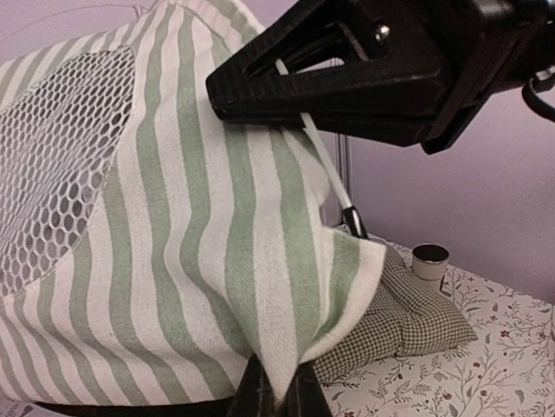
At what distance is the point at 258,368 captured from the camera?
82 mm

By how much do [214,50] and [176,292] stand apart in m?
0.11

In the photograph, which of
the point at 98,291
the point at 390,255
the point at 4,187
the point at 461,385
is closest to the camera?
the point at 98,291

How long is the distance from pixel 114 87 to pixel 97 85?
19mm

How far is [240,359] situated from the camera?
10.4cm

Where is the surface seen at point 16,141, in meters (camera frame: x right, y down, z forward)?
(-0.193, -0.048, 0.179)

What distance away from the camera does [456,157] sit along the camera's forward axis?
2.075 ft

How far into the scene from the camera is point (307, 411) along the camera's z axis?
64mm

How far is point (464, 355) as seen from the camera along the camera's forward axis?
0.42m

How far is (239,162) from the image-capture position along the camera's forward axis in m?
0.12

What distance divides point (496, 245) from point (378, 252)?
2.213ft

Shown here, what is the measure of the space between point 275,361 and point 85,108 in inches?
7.32

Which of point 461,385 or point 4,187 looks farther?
point 461,385

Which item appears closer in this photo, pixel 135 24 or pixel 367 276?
pixel 367 276

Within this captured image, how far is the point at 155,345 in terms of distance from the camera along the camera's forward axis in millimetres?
118

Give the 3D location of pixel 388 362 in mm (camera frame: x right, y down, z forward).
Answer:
(171, 240, 439)

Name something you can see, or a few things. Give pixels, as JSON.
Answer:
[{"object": "thin white pole", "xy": [325, 161]}]

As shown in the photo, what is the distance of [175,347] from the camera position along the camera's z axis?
0.12m
